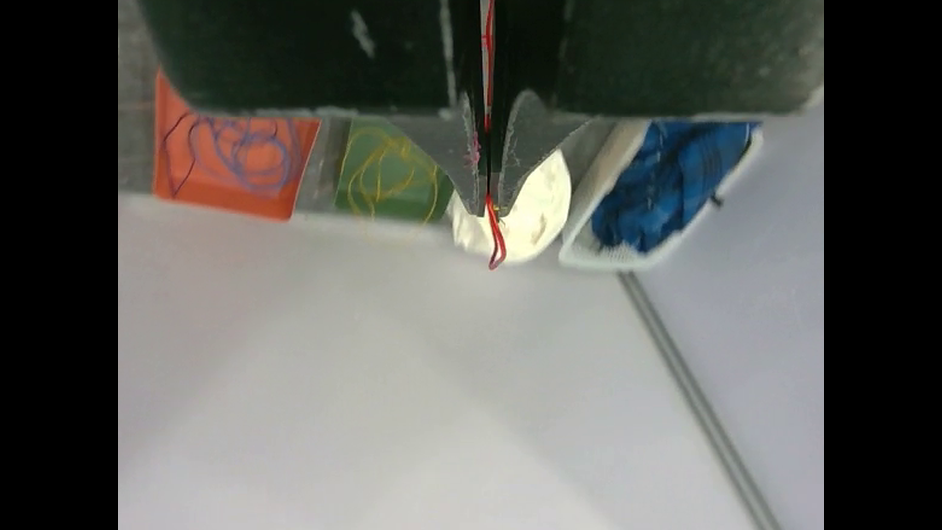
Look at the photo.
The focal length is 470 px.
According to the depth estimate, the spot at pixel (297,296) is 28.7 inches from the camera.
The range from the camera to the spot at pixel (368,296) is 30.7 inches.
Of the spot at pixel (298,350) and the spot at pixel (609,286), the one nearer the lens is the spot at pixel (298,350).
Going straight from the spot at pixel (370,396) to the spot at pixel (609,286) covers 23.7 inches.
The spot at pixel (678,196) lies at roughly 28.3 inches from the camera.
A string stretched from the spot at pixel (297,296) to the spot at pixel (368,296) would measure 4.4 inches.
